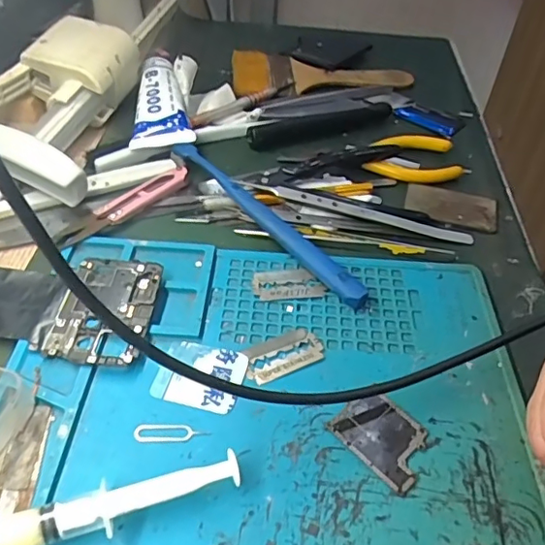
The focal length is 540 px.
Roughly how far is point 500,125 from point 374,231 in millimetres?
990

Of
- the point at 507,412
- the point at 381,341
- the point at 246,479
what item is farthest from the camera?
the point at 381,341

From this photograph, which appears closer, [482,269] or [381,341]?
[381,341]

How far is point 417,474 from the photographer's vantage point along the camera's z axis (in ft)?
0.766

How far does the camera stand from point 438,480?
0.762ft

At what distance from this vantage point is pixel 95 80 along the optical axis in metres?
0.388

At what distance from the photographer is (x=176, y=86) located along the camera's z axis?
1.388 feet

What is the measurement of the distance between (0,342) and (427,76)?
432 mm

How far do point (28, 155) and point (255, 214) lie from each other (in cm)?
14.2

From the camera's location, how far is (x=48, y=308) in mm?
282

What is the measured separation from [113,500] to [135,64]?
1.101 ft

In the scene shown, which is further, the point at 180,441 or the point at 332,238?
the point at 332,238

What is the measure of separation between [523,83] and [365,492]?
1026mm

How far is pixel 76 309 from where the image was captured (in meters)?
0.283

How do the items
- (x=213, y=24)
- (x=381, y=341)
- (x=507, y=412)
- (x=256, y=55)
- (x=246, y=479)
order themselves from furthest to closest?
(x=213, y=24)
(x=256, y=55)
(x=381, y=341)
(x=507, y=412)
(x=246, y=479)

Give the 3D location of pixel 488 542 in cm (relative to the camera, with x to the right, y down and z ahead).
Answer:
(8.5, 10.7, 21.5)

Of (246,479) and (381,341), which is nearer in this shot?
(246,479)

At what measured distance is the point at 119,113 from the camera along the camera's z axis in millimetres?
431

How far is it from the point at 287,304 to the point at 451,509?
0.420 ft

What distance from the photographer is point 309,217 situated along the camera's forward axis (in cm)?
35.3

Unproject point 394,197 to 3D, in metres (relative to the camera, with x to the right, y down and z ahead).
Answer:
(0.085, -0.053, 0.382)

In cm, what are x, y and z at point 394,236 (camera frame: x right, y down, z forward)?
(7.7, -2.3, 34.5)

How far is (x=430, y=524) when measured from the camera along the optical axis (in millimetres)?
220
